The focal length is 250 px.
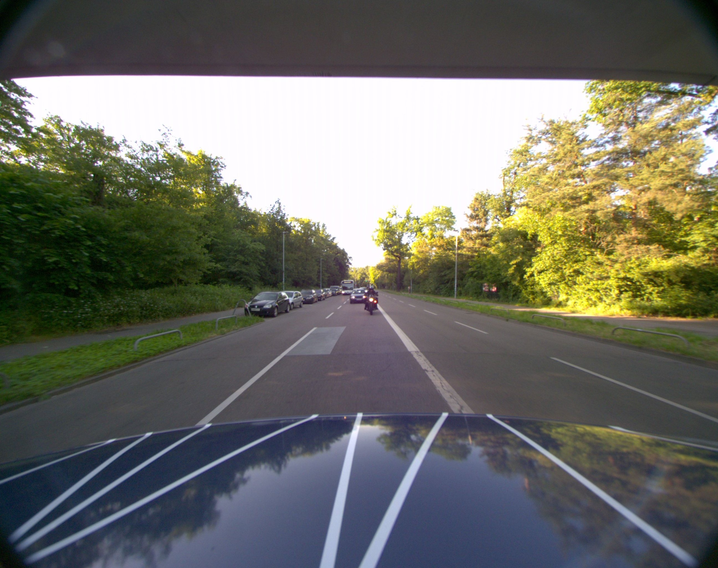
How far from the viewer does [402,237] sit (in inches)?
2238

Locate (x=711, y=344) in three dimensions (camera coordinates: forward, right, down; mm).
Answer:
(6868, 9574, 1576)

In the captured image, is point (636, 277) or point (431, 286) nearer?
point (636, 277)

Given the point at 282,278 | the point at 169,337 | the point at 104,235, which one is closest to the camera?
the point at 169,337

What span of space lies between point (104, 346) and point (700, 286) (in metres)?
24.0

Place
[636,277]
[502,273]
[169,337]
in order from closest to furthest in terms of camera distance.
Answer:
[169,337]
[636,277]
[502,273]

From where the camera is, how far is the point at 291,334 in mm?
9436

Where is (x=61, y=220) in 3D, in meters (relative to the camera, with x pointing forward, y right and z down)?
(8.62, -10.22, -2.26)

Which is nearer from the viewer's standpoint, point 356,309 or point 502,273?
point 356,309

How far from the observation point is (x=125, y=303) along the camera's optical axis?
9952mm

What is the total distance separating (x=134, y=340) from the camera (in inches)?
328

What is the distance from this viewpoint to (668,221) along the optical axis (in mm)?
14491

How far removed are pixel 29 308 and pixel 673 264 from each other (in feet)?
80.7

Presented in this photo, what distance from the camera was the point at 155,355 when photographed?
20.5 ft

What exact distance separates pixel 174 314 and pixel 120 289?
7.91 feet

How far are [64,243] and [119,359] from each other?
4.79m

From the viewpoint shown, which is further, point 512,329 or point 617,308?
point 617,308

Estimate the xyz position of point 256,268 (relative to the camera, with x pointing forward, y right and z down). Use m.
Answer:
(25.78, -10.62, -1.90)

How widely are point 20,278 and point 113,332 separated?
2.97m

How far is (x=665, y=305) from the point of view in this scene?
1191 cm

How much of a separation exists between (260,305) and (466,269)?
25815 mm

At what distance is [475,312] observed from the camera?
669 inches

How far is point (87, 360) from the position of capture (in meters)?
6.04
